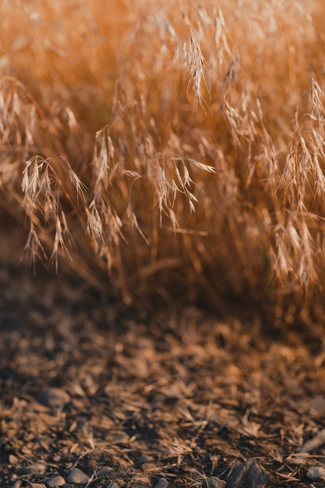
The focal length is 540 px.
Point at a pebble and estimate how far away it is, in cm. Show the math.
Pixel: (53, 398)
Edges: (36, 397), (70, 398)
Size in the image = √((70 − 36)² + (398 − 397)²) = 34 px
True size ≈ 3.5 cm
Distance from the camera = focal length × true size / size in the image = 540 × 3.5 / 34 = 55.6 cm
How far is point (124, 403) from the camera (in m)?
0.555
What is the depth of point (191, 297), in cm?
66.6
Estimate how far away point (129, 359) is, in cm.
60.7
